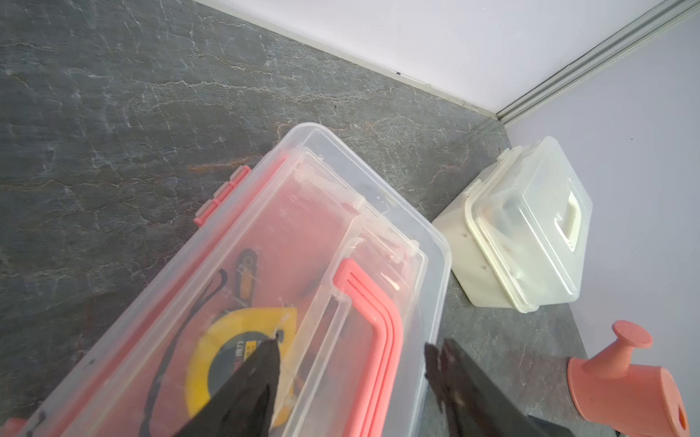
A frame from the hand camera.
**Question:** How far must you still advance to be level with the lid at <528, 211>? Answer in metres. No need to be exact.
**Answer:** 0.18 meters in the pointing direction.

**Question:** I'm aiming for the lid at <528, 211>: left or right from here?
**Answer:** Right!

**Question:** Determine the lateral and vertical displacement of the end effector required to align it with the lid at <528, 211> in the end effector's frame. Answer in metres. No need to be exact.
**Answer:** Shift 0.19 meters right and 0.03 meters down.

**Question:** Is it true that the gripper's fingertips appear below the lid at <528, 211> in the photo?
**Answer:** Yes.

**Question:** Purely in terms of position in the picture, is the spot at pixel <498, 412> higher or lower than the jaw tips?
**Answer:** In the picture, the spot at pixel <498, 412> appears lower than the jaw tips.

